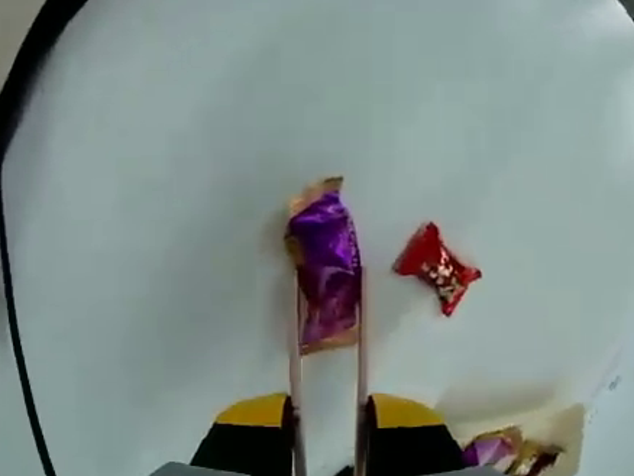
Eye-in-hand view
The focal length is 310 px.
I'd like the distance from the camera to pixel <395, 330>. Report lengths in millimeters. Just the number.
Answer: 153
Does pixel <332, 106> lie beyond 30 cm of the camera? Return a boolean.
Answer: False
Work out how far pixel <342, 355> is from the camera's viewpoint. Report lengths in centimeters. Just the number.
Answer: 15.2
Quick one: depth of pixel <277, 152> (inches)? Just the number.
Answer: 5.8
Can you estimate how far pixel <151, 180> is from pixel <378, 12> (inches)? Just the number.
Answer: 6.4
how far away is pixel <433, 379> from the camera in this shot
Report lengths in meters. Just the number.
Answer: 0.156
